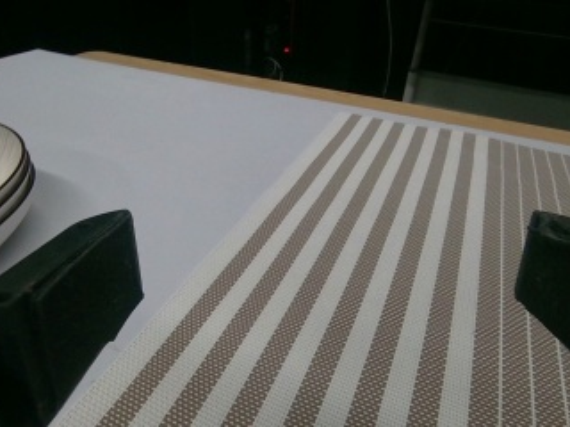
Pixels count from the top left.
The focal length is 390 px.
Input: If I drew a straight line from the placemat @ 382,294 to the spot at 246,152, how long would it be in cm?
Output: 18.7 cm
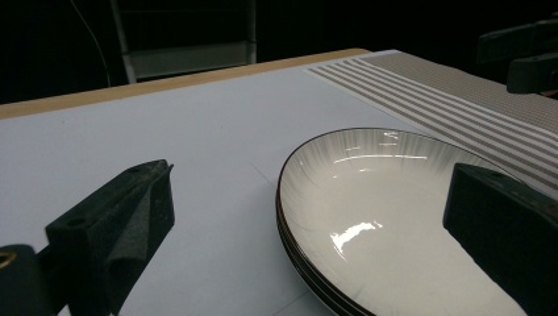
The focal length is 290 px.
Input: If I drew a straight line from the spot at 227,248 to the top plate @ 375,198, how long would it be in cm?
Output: 12.8 cm
